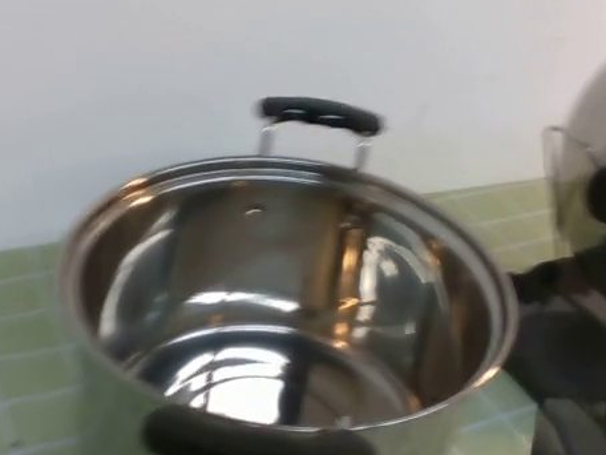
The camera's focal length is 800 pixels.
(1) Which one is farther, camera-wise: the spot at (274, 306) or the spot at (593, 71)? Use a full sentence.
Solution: Comparing the spot at (274, 306) with the spot at (593, 71), the object at greater depth is the spot at (593, 71).
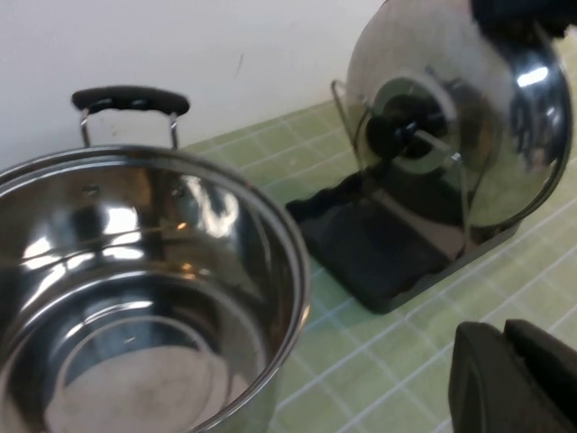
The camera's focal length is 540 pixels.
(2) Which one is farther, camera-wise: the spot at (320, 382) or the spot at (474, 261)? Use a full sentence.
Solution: Comparing the spot at (320, 382) with the spot at (474, 261), the object at greater depth is the spot at (474, 261).
